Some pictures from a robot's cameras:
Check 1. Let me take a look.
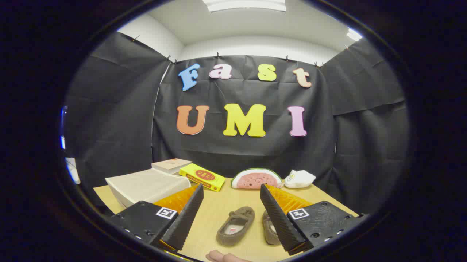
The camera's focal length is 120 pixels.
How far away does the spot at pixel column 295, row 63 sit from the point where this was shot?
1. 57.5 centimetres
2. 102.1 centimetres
2. 102.1 centimetres
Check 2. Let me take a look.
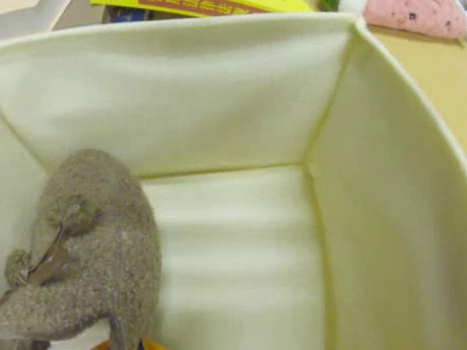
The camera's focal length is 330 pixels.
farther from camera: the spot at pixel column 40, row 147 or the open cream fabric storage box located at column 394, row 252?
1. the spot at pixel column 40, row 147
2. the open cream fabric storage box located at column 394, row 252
1. the spot at pixel column 40, row 147
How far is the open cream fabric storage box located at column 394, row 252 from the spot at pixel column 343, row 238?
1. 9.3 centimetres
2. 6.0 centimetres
2. 6.0 centimetres
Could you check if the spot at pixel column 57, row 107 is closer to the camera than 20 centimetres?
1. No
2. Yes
2. Yes
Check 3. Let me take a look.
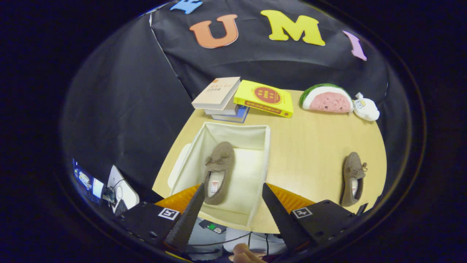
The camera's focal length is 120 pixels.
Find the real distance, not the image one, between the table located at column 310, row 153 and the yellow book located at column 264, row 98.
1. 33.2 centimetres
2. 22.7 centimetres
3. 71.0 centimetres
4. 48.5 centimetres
1. 33.2 centimetres
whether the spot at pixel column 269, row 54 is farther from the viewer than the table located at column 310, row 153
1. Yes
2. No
1. Yes
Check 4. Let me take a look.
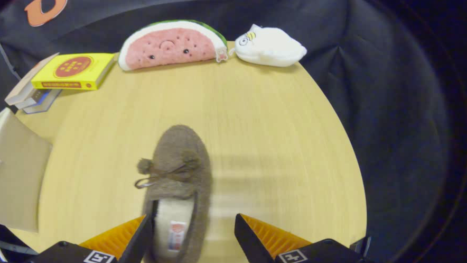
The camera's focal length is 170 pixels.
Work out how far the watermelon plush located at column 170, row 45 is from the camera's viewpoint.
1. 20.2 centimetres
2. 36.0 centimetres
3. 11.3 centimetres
2. 36.0 centimetres
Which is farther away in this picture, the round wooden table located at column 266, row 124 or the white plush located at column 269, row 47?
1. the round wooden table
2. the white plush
2. the white plush
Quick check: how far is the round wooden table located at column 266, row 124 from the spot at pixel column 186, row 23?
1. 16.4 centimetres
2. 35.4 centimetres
2. 35.4 centimetres
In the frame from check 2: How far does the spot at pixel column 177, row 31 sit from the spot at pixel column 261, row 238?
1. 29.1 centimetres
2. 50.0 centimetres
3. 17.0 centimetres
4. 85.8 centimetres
3. 17.0 centimetres
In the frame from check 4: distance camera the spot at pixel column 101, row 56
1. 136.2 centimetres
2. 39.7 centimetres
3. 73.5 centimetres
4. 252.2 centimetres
2. 39.7 centimetres
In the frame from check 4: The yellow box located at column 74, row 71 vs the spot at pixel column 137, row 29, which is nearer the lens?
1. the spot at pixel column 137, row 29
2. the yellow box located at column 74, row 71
2. the yellow box located at column 74, row 71
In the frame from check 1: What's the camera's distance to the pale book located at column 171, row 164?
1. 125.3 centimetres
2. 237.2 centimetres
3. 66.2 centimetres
3. 66.2 centimetres
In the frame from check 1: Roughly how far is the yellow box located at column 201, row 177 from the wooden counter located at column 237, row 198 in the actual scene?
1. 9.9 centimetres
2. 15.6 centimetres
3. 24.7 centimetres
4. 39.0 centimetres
3. 24.7 centimetres
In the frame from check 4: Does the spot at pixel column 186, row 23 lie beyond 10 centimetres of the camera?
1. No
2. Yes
2. Yes
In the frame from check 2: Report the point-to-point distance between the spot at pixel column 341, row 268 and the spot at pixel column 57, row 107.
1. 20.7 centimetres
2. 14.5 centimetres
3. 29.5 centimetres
1. 20.7 centimetres
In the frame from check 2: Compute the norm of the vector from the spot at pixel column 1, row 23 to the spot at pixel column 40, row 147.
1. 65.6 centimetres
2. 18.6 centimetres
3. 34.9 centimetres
2. 18.6 centimetres
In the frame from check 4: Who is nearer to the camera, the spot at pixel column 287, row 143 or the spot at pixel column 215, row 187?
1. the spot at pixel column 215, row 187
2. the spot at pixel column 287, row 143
1. the spot at pixel column 215, row 187
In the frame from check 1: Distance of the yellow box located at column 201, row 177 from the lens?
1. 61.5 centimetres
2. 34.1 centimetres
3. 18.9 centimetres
1. 61.5 centimetres
